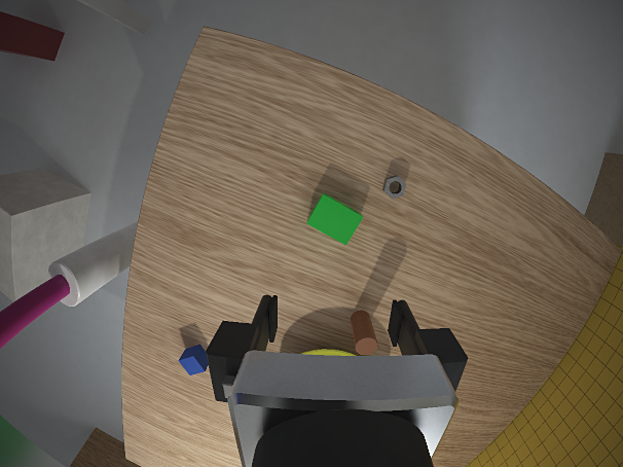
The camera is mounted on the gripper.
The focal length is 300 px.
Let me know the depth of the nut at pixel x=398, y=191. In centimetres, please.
I'd say 37 centimetres.
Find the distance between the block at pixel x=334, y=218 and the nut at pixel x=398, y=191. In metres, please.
Approximately 0.09 metres.
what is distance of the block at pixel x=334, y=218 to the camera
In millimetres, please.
The block at pixel x=334, y=218 sits about 369 millimetres away.
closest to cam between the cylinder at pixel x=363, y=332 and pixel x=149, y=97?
The cylinder at pixel x=363, y=332 sits closer.
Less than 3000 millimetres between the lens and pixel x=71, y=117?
Yes.
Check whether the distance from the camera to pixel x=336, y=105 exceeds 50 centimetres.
No.
